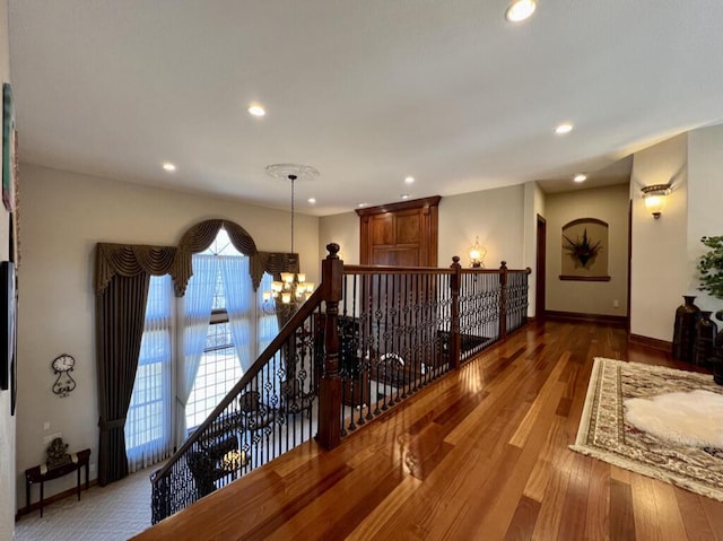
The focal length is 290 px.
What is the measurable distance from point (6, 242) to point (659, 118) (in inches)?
198

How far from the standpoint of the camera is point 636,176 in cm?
381

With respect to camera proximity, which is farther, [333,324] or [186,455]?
[186,455]

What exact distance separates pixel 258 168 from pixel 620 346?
18.4 ft

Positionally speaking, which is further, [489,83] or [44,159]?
[44,159]

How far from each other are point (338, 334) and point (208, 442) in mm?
1805

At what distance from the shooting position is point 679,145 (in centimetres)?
335

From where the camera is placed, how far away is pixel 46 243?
4.29 m

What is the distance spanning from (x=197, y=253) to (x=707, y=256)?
298 inches

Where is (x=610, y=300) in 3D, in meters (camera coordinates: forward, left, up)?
(5.50, -4.76, -0.58)

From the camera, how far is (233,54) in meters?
1.97

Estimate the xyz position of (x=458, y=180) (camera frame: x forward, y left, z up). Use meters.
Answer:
(4.98, -1.67, 1.56)

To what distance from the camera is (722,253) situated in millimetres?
2949

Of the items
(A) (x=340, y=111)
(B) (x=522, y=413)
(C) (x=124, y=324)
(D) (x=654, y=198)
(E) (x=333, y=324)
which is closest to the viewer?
(E) (x=333, y=324)

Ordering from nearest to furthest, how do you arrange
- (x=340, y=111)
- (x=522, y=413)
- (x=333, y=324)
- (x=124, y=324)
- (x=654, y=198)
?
(x=333, y=324), (x=522, y=413), (x=340, y=111), (x=654, y=198), (x=124, y=324)

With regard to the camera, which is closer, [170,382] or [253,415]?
[253,415]

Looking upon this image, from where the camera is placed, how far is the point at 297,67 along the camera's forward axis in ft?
6.89

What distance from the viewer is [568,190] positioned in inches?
228

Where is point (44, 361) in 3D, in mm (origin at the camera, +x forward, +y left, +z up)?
(4273, 4698, -1357)

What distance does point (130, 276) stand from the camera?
4.91 meters

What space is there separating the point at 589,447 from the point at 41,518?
6.86 meters

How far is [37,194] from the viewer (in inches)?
166

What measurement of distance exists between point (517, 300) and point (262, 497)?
467cm
